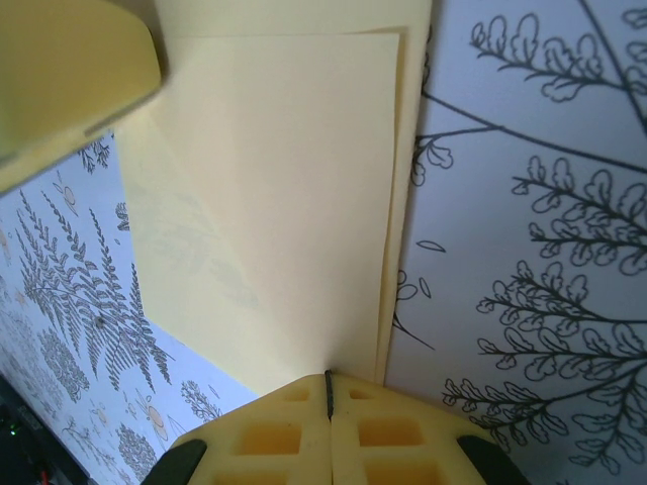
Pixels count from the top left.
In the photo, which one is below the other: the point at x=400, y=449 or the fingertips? The point at x=400, y=449 appears below the fingertips in the photo.
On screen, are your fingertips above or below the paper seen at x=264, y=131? In the image, the fingertips are below the paper seen at x=264, y=131.
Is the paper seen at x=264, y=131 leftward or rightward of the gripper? Going by the photo, left.
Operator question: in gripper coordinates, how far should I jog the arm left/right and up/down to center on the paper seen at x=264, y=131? Go 1.4cm left and 5.8cm up.
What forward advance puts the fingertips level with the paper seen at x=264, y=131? 1.3cm forward.
